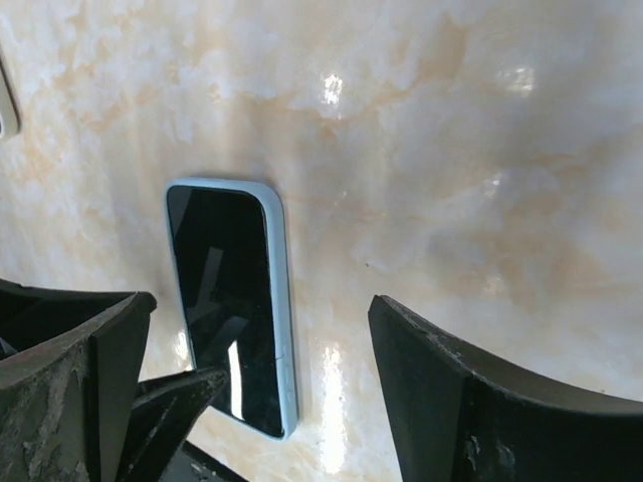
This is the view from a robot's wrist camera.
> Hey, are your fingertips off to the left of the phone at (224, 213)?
no
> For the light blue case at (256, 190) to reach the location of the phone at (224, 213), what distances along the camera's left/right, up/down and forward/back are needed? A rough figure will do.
16 mm left, 10 mm down, 13 mm forward
